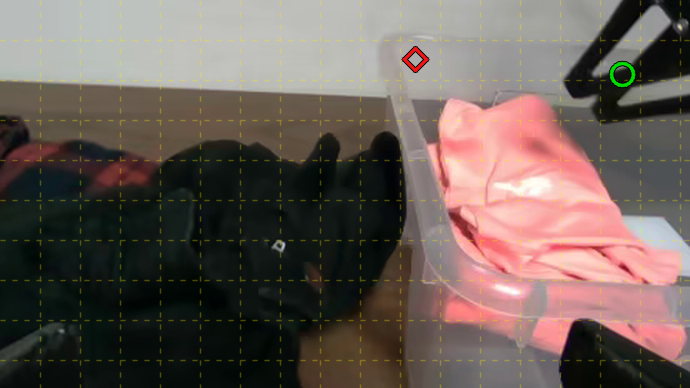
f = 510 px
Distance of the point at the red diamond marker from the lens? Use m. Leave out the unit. 0.381
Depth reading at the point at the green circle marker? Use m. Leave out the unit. 0.276
